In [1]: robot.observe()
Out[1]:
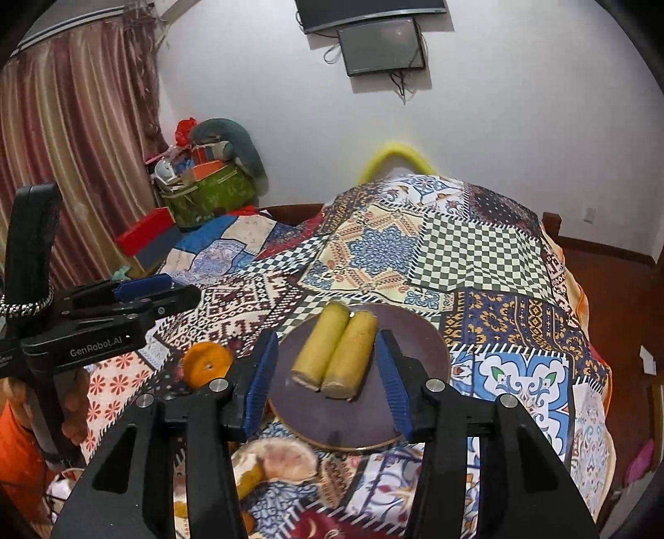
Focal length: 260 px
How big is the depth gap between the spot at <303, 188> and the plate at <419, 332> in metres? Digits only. 1.363
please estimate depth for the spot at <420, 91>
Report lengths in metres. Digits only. 0.966
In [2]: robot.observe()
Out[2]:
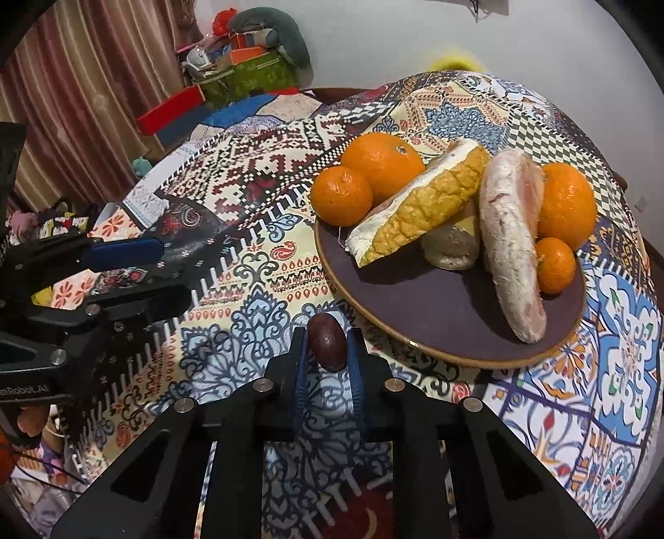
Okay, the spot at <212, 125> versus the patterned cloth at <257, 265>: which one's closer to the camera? patterned cloth at <257, 265>
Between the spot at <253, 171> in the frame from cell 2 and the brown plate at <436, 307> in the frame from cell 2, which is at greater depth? spot at <253, 171> in the frame from cell 2
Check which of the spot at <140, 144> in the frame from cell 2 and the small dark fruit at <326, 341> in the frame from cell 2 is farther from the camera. spot at <140, 144> in the frame from cell 2
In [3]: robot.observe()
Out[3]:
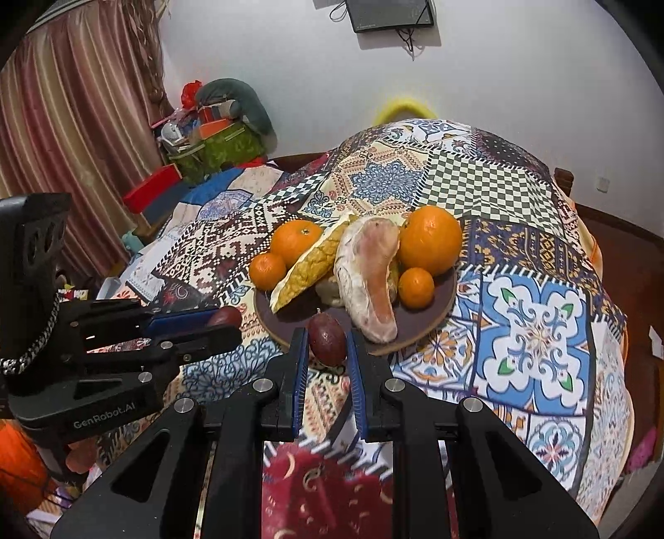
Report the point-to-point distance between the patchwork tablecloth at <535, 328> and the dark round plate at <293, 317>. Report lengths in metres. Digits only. 0.228
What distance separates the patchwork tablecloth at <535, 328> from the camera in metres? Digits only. 0.170
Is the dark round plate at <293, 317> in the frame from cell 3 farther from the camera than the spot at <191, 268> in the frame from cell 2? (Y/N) Y
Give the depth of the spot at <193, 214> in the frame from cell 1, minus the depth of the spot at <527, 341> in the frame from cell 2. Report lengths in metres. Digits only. 1.417
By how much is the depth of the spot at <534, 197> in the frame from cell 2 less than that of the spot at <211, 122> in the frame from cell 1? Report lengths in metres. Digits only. 1.252
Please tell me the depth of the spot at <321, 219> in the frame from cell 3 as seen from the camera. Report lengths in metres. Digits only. 0.386
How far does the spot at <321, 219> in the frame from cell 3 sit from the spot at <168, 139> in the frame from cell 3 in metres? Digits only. 1.759
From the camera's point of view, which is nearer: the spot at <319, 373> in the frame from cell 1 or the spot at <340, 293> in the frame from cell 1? spot at <319, 373> in the frame from cell 1
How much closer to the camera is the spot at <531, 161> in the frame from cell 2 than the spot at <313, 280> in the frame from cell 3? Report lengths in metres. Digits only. 0.116
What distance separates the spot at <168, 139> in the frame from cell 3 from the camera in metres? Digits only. 1.406
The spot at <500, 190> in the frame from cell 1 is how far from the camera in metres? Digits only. 1.116
